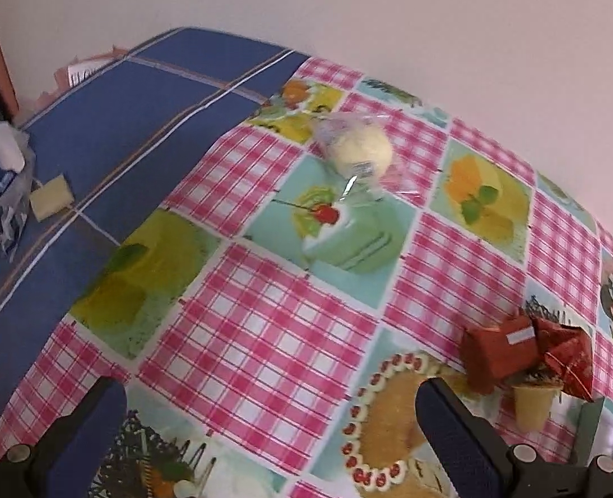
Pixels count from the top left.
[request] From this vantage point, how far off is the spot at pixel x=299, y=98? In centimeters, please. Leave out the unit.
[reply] 37.1
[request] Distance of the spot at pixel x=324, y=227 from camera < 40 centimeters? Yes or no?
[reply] yes
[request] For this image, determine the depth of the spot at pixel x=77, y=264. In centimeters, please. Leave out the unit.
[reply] 22.5
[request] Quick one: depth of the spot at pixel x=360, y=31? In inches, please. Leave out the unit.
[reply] 14.7
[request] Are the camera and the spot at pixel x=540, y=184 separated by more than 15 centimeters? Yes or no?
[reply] yes
